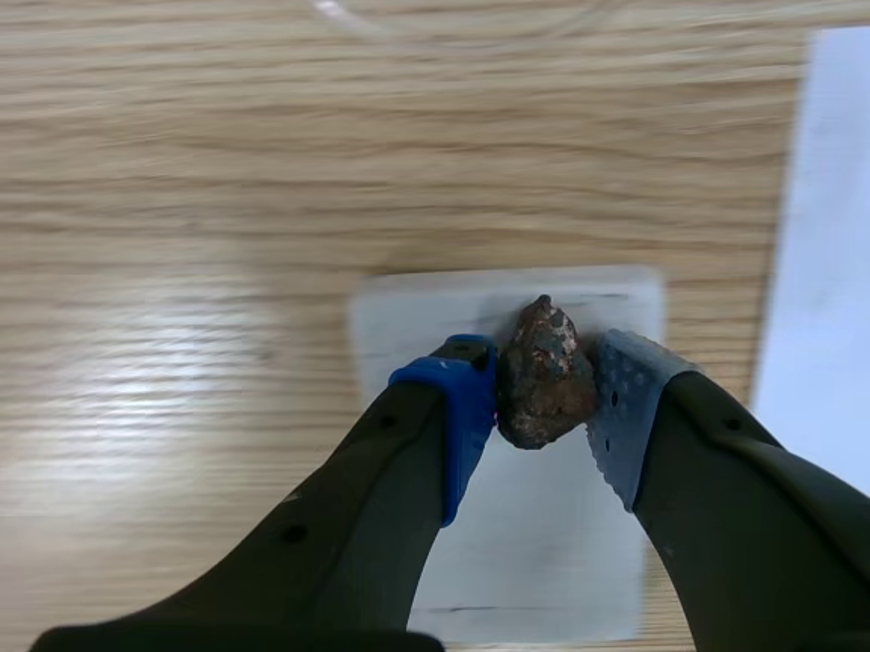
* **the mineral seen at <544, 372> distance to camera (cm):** 11.9
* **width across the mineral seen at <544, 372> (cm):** 2.0
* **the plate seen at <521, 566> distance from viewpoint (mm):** 138
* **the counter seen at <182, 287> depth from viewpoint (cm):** 12.4
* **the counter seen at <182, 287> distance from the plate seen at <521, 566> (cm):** 9.7
